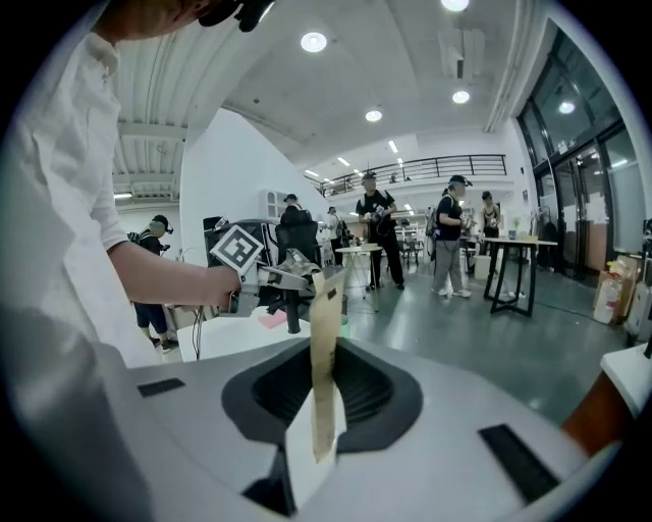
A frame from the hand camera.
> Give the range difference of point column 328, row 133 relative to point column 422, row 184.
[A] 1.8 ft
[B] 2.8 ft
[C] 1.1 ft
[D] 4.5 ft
[B]
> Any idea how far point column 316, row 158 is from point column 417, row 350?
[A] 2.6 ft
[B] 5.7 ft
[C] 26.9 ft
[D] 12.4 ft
[C]
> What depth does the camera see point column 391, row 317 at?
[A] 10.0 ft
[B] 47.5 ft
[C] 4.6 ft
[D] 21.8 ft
[C]
